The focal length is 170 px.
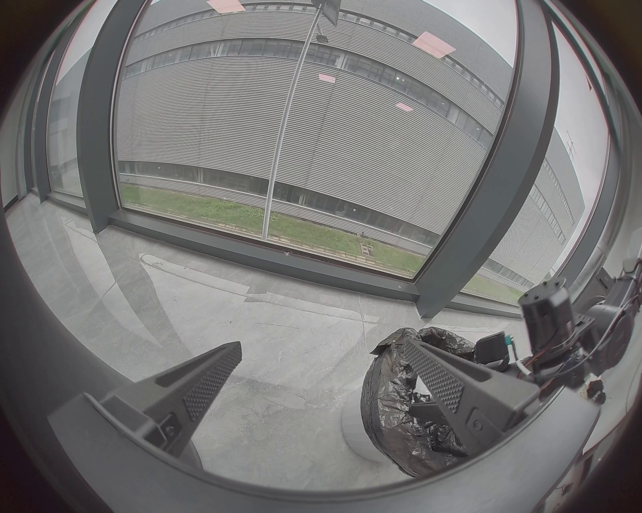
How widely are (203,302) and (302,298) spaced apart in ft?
0.95

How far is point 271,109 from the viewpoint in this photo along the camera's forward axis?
0.37 m

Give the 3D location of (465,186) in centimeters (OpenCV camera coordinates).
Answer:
(50.0, -24.4, 46.0)

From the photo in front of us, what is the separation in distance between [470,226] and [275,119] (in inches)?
26.83

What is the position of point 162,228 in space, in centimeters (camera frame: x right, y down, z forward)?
(-60.6, -11.0, 51.3)

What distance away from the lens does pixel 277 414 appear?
0.881 feet

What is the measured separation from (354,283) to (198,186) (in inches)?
25.27

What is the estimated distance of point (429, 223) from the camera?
1.810 ft

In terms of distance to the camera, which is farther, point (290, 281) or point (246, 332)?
point (290, 281)

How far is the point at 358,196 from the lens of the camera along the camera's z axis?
515mm

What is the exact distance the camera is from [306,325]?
1.517 ft

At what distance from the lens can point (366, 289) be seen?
61.9cm

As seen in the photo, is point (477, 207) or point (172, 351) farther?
point (477, 207)

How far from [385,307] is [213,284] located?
22.94 inches

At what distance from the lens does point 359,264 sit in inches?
25.87

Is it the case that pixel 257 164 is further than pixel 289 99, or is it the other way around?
pixel 257 164

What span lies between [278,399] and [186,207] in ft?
2.23

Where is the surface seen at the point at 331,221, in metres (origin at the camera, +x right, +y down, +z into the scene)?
(0.036, -0.117, 0.566)

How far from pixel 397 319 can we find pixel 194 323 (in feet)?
2.07

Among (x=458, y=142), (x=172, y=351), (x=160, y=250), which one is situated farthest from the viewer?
(x=160, y=250)

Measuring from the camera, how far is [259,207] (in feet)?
1.78

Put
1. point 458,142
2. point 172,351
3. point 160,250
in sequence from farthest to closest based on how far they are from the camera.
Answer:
point 160,250, point 458,142, point 172,351

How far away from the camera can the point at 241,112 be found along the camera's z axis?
0.37 m
